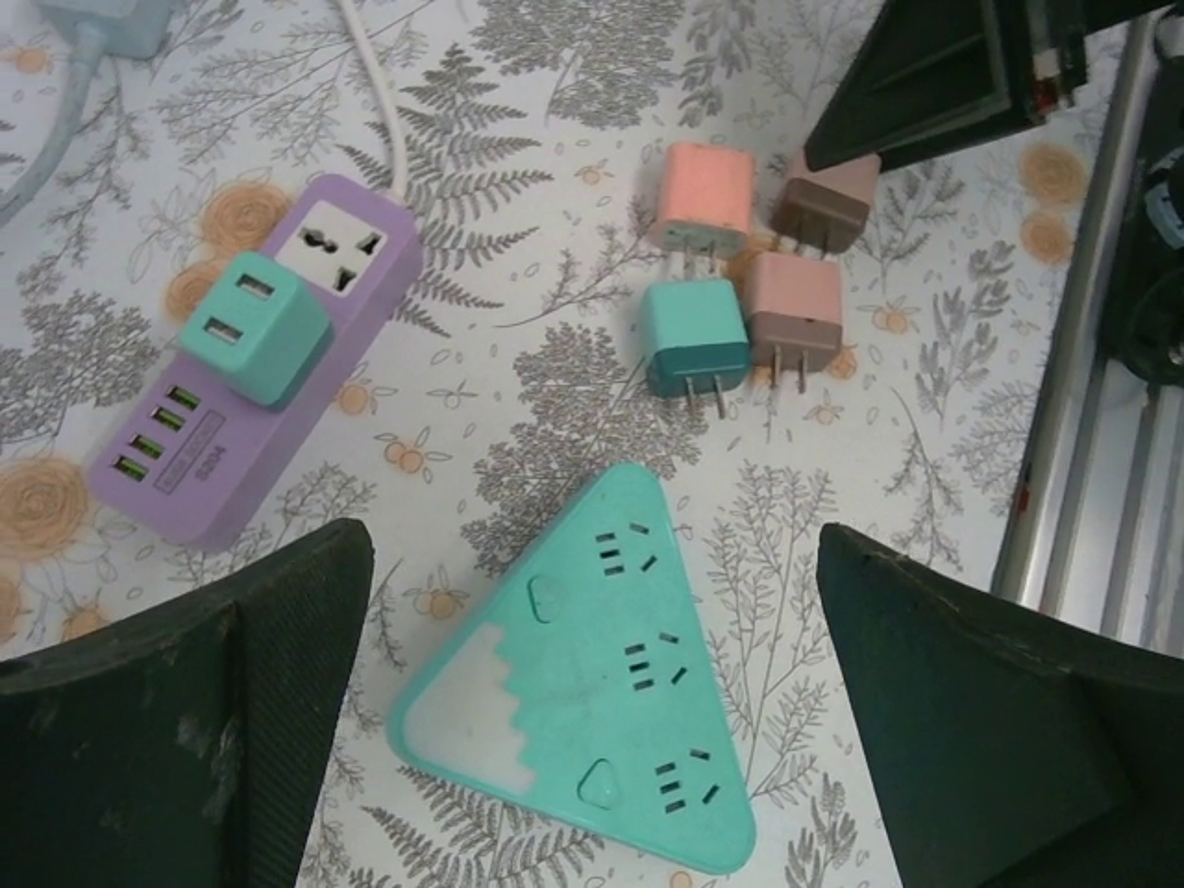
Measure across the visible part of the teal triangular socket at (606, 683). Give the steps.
Real size ≈ 11.4 cm
Edges: (558, 819), (668, 513)
Size in the image = √((668 - 558)² + (819 - 513)²) = 325 px
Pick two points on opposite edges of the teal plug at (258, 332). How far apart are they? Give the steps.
Real size ≈ 4.1 cm
Edges: (225, 378), (300, 277)
Size in the image = √((300 - 225)² + (378 - 277)²) = 126 px
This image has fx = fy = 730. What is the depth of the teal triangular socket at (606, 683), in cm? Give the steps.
Depth = focal length × real size / size in the image = 730 × 11.4 / 325 = 25.6 cm
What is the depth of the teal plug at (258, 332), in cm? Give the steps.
Depth = focal length × real size / size in the image = 730 × 4.1 / 126 = 23.8 cm
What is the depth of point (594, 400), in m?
0.322
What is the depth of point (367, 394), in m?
0.311
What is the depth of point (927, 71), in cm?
27.1
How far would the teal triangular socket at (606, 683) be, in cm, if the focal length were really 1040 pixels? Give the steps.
Depth = focal length × real size / size in the image = 1040 × 11.4 / 325 = 36.5 cm
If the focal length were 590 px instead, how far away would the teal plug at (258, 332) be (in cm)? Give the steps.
Depth = focal length × real size / size in the image = 590 × 4.1 / 126 = 19.2 cm
